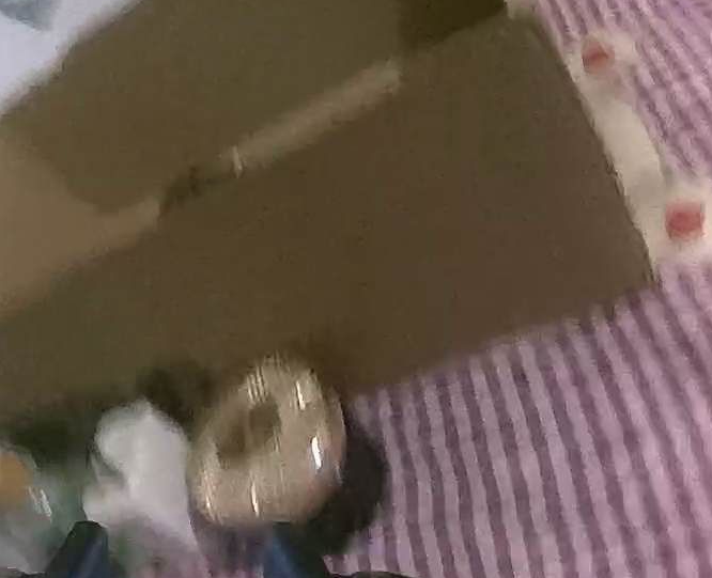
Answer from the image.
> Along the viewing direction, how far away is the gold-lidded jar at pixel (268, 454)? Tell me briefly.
Close to 26 centimeters.
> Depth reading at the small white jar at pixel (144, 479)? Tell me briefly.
Depth: 28 centimeters.
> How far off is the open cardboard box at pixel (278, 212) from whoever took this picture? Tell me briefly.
That's 23 centimeters.
